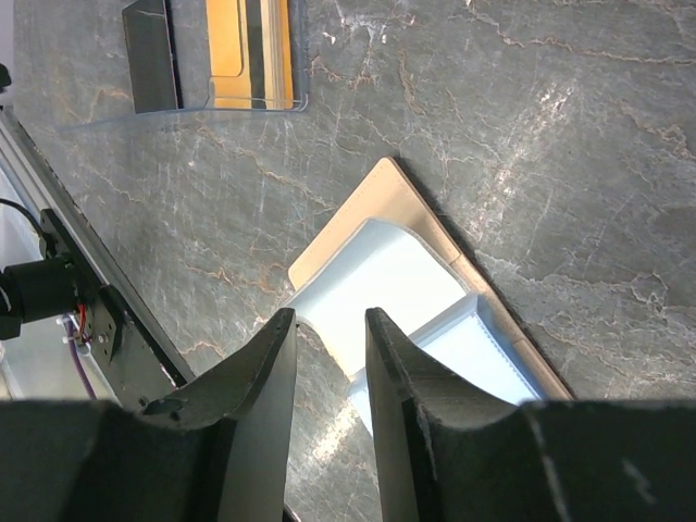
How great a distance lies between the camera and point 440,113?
0.204m

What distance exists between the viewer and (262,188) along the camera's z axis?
290mm

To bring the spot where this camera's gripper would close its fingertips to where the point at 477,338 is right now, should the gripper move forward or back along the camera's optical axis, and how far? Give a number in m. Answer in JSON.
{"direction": "forward", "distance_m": 0.047}

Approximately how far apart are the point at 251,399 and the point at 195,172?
288 mm

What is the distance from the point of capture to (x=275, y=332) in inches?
4.58

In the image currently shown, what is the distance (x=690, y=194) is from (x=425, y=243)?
0.322 feet

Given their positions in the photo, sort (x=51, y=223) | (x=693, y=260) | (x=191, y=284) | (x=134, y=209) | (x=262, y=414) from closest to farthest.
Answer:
(x=262, y=414) → (x=693, y=260) → (x=191, y=284) → (x=134, y=209) → (x=51, y=223)

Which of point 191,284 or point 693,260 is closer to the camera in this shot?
point 693,260

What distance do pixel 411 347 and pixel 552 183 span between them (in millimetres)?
108

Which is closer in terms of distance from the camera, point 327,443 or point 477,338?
point 477,338

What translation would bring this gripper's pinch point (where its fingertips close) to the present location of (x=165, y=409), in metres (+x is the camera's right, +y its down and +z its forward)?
(-0.022, 0.004, -0.081)

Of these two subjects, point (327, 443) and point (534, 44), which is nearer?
point (534, 44)

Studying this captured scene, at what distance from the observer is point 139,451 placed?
3.8 cm

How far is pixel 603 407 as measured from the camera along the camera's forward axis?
0.111ft

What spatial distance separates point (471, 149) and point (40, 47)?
1.637ft

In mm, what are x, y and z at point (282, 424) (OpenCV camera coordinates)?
(-15, 36, 103)

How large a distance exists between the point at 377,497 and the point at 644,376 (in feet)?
0.551

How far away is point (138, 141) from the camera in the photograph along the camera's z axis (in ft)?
1.248

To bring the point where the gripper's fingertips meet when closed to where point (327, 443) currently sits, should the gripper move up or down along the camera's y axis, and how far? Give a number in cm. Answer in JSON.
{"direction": "down", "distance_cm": 9.7}

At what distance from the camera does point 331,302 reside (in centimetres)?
25.7

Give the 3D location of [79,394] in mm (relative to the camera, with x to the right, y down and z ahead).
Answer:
(-344, 171, 589)

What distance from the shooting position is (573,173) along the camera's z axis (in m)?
0.174

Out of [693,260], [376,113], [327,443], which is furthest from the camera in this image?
[327,443]

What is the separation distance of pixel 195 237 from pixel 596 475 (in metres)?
0.347

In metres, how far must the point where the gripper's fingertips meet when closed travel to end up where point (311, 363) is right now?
0.150

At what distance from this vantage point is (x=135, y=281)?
433 millimetres

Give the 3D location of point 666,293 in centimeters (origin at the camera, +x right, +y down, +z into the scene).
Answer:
(10.9, 1.1, 16.3)
